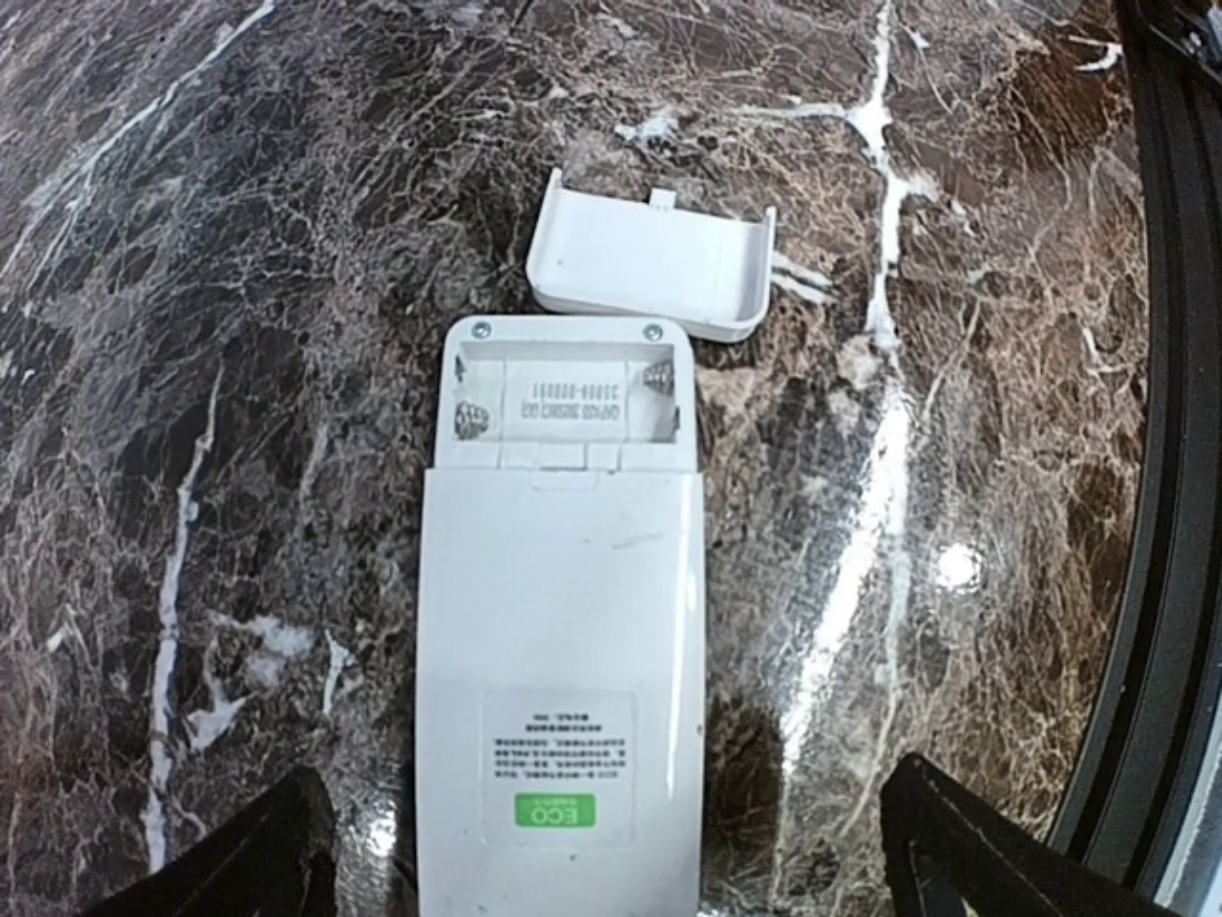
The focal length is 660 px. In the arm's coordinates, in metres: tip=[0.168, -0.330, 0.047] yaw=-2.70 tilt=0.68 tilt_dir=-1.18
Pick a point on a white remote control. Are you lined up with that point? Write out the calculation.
White remote control: at (560, 650)
Spot straight below the gripper: (606, 782)
Offset right in the image ≈ -0.008 m
Offset up in the image ≈ 0.026 m
Image right, in the arm's axes = (cos(yaw), sin(yaw)) = (cos(-2.70), sin(-2.70)) = (-0.904, -0.427)
Image up, in the arm's axes = (-sin(yaw), cos(yaw)) = (0.427, -0.904)
Move = offset right · image right + offset up · image up = -0.008 · (-0.904, -0.427) + 0.026 · (0.427, -0.904) = (0.018, -0.020) m
Target = tip + move = (0.168, -0.330) + (0.018, -0.020) = (0.186, -0.350) m
Length of the move = √(0.018² + (-0.020)²) = 0.027 m
Lined up (within 0.02 m)? 0.027 ≥ 0.02, so no
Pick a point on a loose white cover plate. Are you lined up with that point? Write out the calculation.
Loose white cover plate: at (650, 258)
Spot straight below the gripper: (606, 782)
Offset right in the image ≈ 0.014 m
Offset up in the image ≈ 0.115 m
Image right, in the arm's axes = (cos(yaw), sin(yaw)) = (cos(-2.70), sin(-2.70)) = (-0.904, -0.427)
Image up, in the arm's axes = (-sin(yaw), cos(yaw)) = (0.427, -0.904)
Move = offset right · image right + offset up · image up = 0.014 · (-0.904, -0.427) + 0.115 · (0.427, -0.904) = (0.036, -0.110) m
Target = tip + move = (0.168, -0.330) + (0.036, -0.110) = (0.204, -0.440) m
Length of the move = √(0.036² + (-0.110)²) = 0.116 m
Lined up (within 0.02 m)? 0.116 ≥ 0.02, so no
